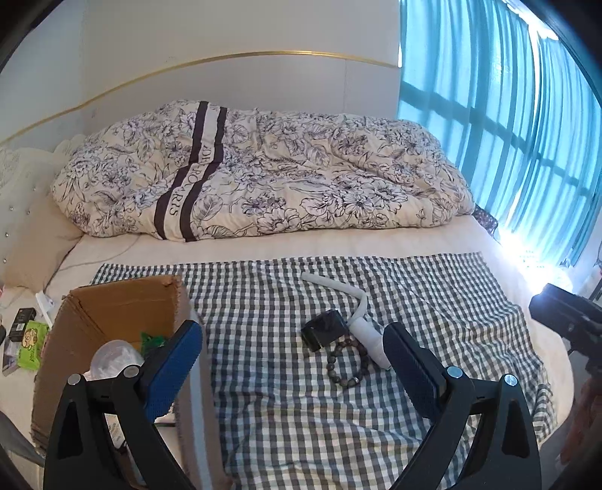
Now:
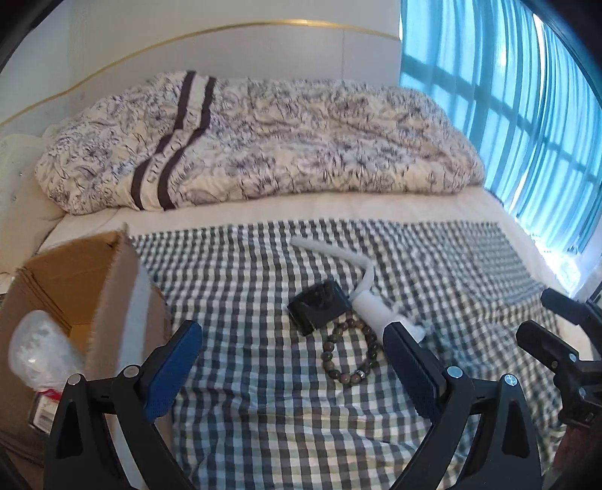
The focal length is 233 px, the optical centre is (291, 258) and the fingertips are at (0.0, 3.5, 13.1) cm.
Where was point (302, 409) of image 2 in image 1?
[313, 405]
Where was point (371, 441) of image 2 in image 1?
[363, 427]
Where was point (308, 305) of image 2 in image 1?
[316, 329]
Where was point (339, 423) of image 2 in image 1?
[340, 415]
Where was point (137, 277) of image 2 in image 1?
[190, 313]
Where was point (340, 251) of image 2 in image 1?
[340, 285]
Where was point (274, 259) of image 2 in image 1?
[288, 291]
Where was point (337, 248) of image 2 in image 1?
[338, 282]
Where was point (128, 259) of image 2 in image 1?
[185, 299]
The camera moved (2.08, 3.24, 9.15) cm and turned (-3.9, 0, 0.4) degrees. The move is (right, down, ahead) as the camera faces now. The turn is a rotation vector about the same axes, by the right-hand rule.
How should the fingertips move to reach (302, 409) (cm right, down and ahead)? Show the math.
Same point in image 1: (313, 405)
Lens distortion: too large to triangulate
Depth: about 20.0 cm
Right of the camera: about 1.1 cm
Down from the camera: about 15.3 cm
Offset = (right, down, depth) - fingertips = (1.1, 15.3, 20.0) - (0.0, 3.5, 13.1) = (1.1, 11.8, 6.9) cm
Between the fingers? no
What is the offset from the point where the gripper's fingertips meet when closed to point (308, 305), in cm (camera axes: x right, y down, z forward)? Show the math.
Same point in image 1: (316, 329)
Lens distortion: small
Corrected for the turn = (316, 329) rotated by (3.9, 0, -0.4) degrees = (316, 312)
Disparity in x = 316 - 308 = 8 px, too small to triangulate
Depth: about 26.3 cm
Right of the camera = (x - centre x) * depth / focal length = (308 - 291) * 26.3 / 233 = 1.9 cm
Down from the camera = (y - centre y) * depth / focal length = (305 - 258) * 26.3 / 233 = 5.3 cm
Offset = (right, down, depth) - fingertips = (1.9, 5.3, 26.3) - (0.0, 3.5, 13.1) = (1.9, 1.8, 13.2) cm
Between the fingers? no
